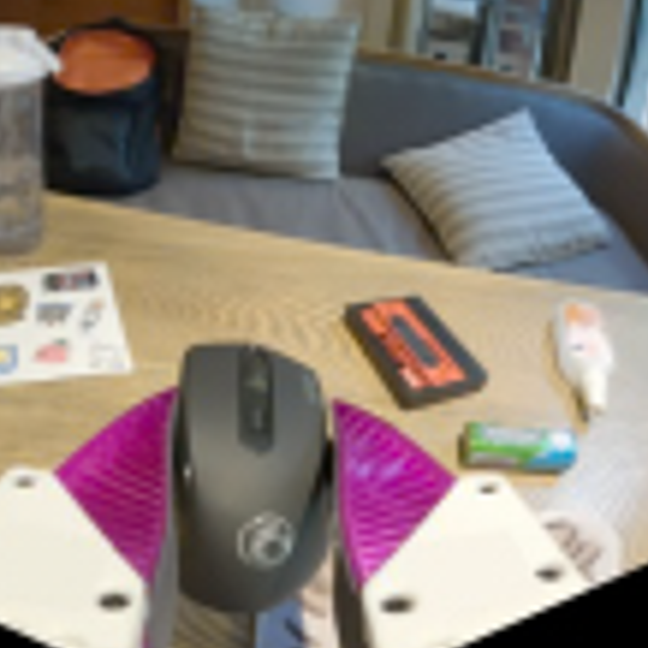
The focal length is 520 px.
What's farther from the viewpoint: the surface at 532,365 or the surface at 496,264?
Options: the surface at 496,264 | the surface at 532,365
the surface at 496,264
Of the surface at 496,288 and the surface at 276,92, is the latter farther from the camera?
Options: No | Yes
Yes
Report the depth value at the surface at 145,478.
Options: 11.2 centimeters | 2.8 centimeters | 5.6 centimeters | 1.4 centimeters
11.2 centimeters
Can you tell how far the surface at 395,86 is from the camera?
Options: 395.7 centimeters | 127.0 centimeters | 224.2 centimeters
127.0 centimeters
